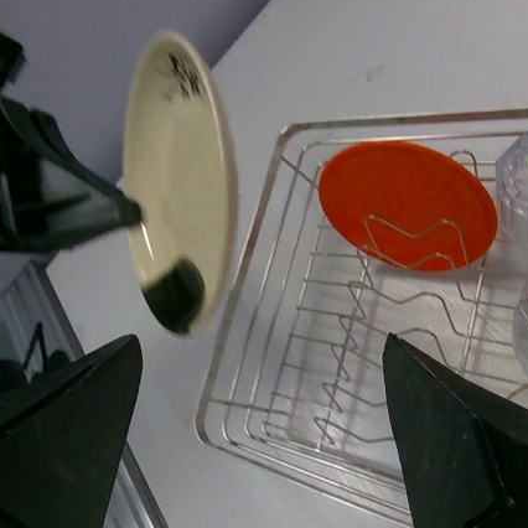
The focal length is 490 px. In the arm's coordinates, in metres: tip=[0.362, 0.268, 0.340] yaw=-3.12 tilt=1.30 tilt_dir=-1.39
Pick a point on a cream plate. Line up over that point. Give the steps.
Cream plate: at (181, 172)
Going straight down, the gripper lands at: (463, 434)
Gap right in the image ≈ -0.087 m
Gap up in the image ≈ 0.125 m
Image right, in the arm's axes = (cos(yaw), sin(yaw)) = (cos(-3.12), sin(-3.12)) = (-1.000, -0.022)
Image up, in the arm's axes = (-sin(yaw), cos(yaw)) = (0.022, -1.000)
Move = gap right · image right + gap up · image up = -0.087 · (-1.000, -0.022) + 0.125 · (0.022, -1.000) = (0.090, -0.123) m
Target = tip + move = (0.362, 0.268) + (0.090, -0.123) = (0.452, 0.145) m
Distance to move = √(0.090² + (-0.123)²) = 0.152 m
Lined up already (within 0.02 m)? 0.152 ≥ 0.02, so no
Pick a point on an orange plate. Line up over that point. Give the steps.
Orange plate: at (376, 185)
Going straight down, the gripper lands at: (463, 434)
Gap right in the image ≈ -0.023 m
Gap up in the image ≈ 0.186 m
Image right, in the arm's axes = (cos(yaw), sin(yaw)) = (cos(-3.12), sin(-3.12)) = (-1.000, -0.022)
Image up, in the arm's axes = (-sin(yaw), cos(yaw)) = (0.022, -1.000)
Move = gap right · image right + gap up · image up = -0.023 · (-1.000, -0.022) + 0.186 · (0.022, -1.000) = (0.027, -0.185) m
Target = tip + move = (0.362, 0.268) + (0.027, -0.185) = (0.389, 0.083) m
Distance to move = √(0.027² + (-0.185)²) = 0.187 m
Lined up already (within 0.02 m)? 0.187 ≥ 0.02, so no
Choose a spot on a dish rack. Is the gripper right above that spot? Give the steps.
Dish rack: at (294, 400)
Going straight down, the gripper lands at: (463, 434)
Gap right in the image ≈ -0.161 m
Gap up in the image ≈ 0.039 m
Image right, in the arm's axes = (cos(yaw), sin(yaw)) = (cos(-3.12), sin(-3.12)) = (-1.000, -0.022)
Image up, in the arm's axes = (-sin(yaw), cos(yaw)) = (0.022, -1.000)
Move = gap right · image right + gap up · image up = -0.161 · (-1.000, -0.022) + 0.039 · (0.022, -1.000) = (0.162, -0.035) m
Target = tip + move = (0.362, 0.268) + (0.162, -0.035) = (0.524, 0.233) m
Distance to move = √(0.162² + (-0.035)²) = 0.166 m
Lined up (within 0.02 m)? 0.166 ≥ 0.02, so no
